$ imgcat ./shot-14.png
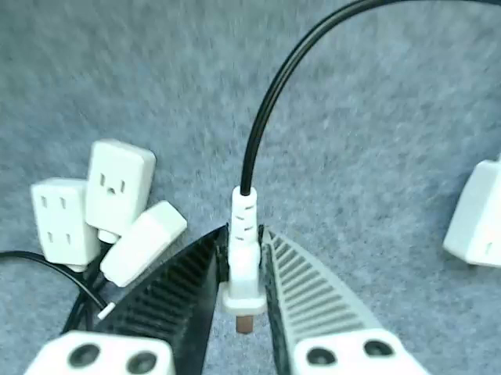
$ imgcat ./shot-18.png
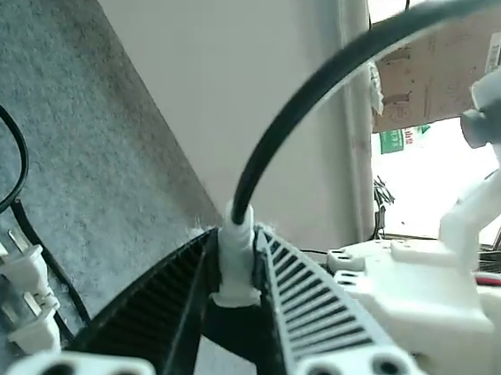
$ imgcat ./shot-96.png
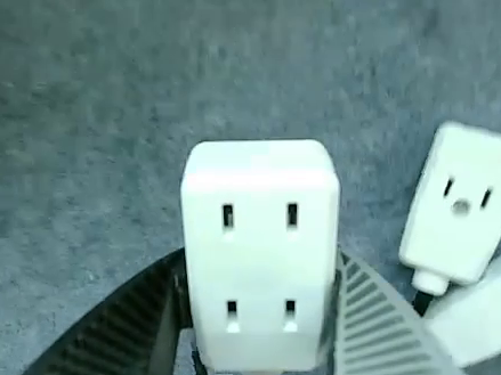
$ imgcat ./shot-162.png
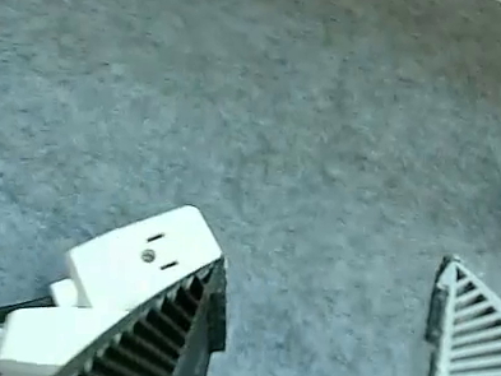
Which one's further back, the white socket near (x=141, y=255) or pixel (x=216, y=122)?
pixel (x=216, y=122)

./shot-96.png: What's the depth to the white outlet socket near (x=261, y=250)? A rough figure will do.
4 inches

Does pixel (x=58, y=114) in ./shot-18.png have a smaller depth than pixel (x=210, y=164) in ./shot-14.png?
nope

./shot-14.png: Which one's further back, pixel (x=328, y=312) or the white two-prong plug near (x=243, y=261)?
the white two-prong plug near (x=243, y=261)

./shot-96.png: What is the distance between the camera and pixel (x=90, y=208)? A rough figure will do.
9 inches

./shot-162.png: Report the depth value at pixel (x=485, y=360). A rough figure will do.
3 inches

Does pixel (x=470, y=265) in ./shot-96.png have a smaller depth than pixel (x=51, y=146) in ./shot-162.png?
yep

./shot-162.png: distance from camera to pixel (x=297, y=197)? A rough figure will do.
10 inches

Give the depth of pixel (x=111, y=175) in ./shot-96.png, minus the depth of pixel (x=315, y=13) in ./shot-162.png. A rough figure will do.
-4 inches

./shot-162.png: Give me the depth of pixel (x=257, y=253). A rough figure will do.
9 inches

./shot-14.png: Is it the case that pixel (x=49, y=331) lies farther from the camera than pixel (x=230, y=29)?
yep

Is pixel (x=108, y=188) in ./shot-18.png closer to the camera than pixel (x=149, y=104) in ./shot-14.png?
nope

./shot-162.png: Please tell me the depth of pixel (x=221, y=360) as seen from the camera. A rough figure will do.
8 inches

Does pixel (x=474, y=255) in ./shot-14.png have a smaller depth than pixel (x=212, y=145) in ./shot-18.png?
yep

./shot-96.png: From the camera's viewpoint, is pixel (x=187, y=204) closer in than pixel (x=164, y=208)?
yep

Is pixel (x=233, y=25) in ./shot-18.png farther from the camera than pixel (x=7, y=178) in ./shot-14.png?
yep

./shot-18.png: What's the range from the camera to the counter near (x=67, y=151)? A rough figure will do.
12 inches

